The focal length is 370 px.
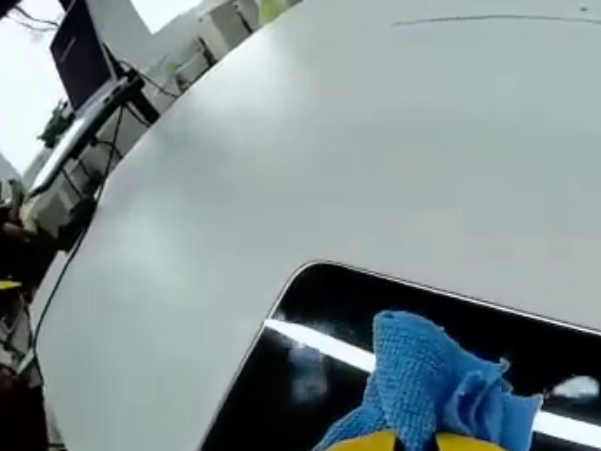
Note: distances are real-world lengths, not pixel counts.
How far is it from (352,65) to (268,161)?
0.158m

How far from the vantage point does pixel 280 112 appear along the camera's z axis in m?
0.372

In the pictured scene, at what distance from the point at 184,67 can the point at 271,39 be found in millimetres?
4502

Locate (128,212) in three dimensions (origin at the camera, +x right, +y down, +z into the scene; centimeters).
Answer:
(-22.4, -2.2, 43.7)

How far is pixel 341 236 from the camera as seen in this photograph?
0.208 meters

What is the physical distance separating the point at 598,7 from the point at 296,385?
0.481 metres

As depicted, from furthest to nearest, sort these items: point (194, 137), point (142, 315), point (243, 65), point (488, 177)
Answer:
point (243, 65)
point (194, 137)
point (142, 315)
point (488, 177)

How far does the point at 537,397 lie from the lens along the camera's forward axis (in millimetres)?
98

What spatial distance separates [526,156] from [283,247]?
15.5 centimetres

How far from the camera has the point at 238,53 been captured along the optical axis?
2.464 ft

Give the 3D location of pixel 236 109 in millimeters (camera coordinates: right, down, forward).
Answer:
(-87, -149, 454)

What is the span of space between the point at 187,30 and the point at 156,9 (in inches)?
22.73

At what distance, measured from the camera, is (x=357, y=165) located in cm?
24.6

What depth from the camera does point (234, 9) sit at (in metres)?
4.187

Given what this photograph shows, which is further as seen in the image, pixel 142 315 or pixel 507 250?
pixel 142 315

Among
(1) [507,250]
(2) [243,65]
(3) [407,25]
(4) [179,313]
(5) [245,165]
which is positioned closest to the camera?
(1) [507,250]

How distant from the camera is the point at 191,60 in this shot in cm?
453.8

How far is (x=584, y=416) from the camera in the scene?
85 mm

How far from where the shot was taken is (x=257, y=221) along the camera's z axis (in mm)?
261

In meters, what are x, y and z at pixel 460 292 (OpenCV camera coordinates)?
(0.069, 0.029, 0.147)

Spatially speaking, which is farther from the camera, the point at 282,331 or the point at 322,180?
the point at 322,180

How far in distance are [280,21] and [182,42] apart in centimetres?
442.0

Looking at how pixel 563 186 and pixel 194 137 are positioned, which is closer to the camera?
pixel 563 186
